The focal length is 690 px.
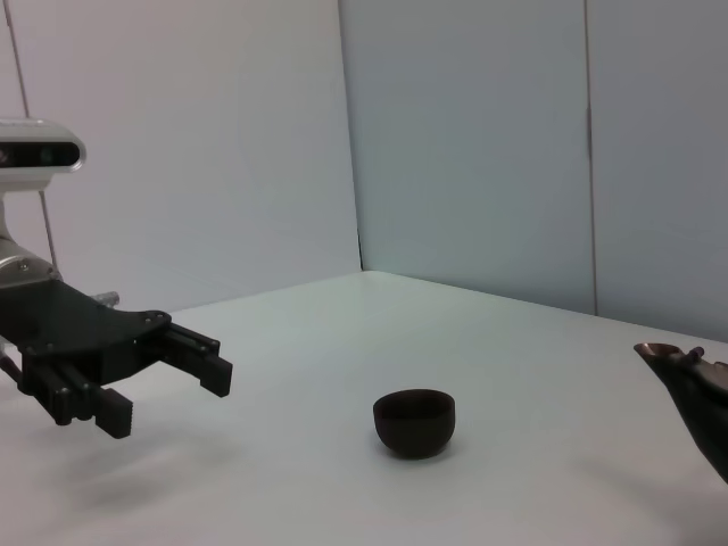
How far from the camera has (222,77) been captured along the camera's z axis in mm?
843

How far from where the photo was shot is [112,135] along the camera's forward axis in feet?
2.561

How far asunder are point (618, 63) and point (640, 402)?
12.45 inches

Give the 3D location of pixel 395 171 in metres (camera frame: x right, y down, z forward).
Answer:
(0.031, -0.136, 0.903)

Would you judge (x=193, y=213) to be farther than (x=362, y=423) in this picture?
Yes

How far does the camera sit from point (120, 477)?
431 millimetres

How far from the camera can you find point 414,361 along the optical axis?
0.596 m

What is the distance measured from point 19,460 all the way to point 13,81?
16.83 inches

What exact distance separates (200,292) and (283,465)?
0.479 meters

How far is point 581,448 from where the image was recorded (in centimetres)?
41.7

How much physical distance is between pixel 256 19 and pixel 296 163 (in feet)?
0.597

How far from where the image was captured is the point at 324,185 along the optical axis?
0.949 meters

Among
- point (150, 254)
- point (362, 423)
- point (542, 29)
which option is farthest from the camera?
point (150, 254)

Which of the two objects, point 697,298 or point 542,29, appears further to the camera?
point 542,29

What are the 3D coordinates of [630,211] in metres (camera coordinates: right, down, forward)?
(0.241, -0.059, 0.645)

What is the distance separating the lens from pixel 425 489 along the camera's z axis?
1.261 ft

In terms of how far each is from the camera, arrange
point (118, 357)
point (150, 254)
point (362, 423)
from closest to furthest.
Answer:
1. point (118, 357)
2. point (362, 423)
3. point (150, 254)

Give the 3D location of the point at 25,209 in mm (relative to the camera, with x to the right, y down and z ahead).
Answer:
(-369, -69, 743)

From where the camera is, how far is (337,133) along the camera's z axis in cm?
94.7

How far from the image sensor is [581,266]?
0.705 meters

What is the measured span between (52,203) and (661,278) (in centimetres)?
62.9

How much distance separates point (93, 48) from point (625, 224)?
586 millimetres

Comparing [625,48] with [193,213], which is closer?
[625,48]
